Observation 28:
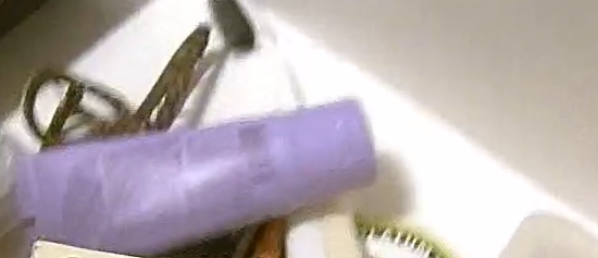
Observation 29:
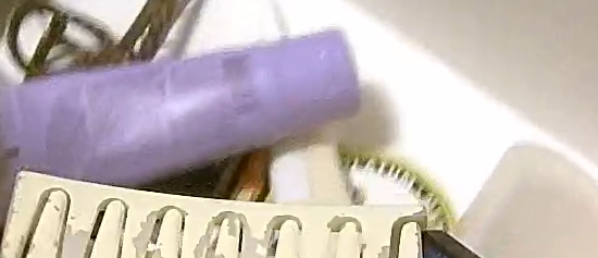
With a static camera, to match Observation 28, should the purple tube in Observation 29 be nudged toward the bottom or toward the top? Toward the bottom.
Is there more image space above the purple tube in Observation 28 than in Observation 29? Yes.
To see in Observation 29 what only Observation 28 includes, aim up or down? Up.
